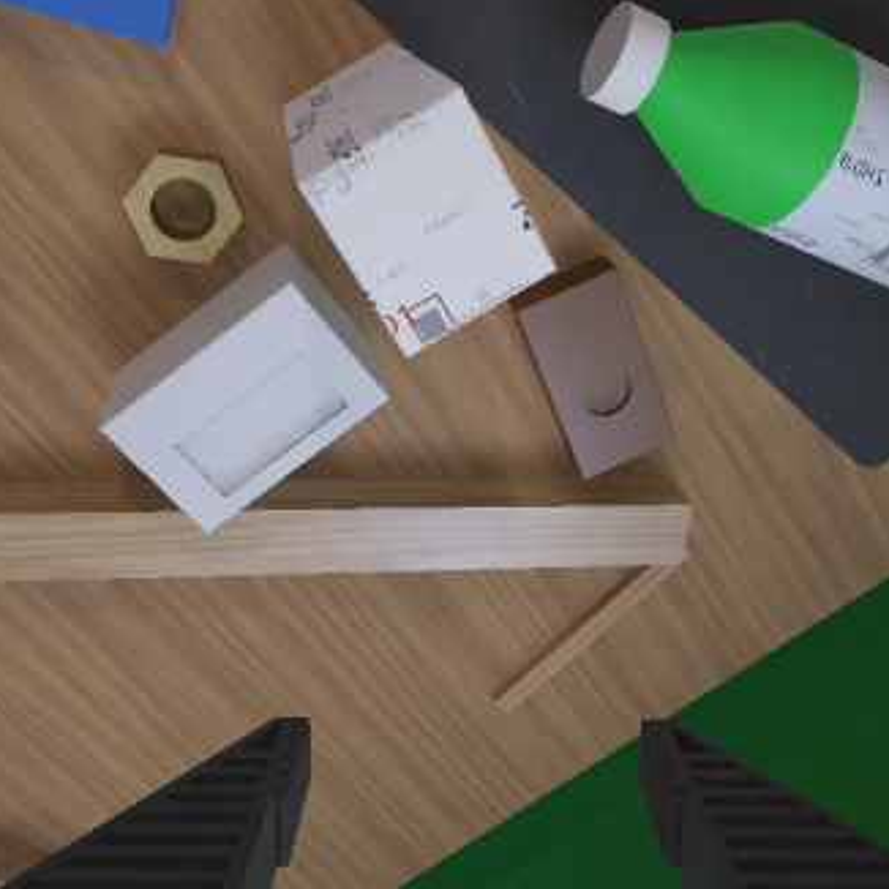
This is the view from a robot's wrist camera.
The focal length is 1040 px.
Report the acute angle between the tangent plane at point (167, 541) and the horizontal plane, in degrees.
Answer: 0
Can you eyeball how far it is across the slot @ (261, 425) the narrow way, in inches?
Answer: 1.0
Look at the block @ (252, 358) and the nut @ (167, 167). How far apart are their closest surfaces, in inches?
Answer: 0.5
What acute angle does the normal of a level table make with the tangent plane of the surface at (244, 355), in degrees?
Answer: 90
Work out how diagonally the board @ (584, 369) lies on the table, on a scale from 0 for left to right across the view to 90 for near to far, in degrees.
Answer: 68
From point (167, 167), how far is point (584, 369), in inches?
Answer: 6.2
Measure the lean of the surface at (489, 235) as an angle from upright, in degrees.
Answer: 90
